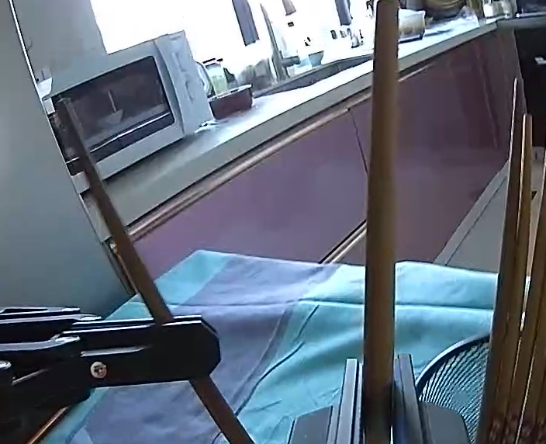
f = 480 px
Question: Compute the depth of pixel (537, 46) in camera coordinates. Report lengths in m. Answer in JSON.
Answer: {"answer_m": 1.9}

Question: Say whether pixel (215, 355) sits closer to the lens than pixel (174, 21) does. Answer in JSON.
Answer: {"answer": true}

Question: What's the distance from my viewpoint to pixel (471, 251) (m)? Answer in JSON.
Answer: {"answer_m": 1.7}

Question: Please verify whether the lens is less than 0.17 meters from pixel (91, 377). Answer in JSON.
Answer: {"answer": true}

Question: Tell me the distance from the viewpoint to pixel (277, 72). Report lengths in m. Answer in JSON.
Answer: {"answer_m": 1.6}

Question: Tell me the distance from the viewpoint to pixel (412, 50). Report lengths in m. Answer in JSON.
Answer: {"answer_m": 1.5}

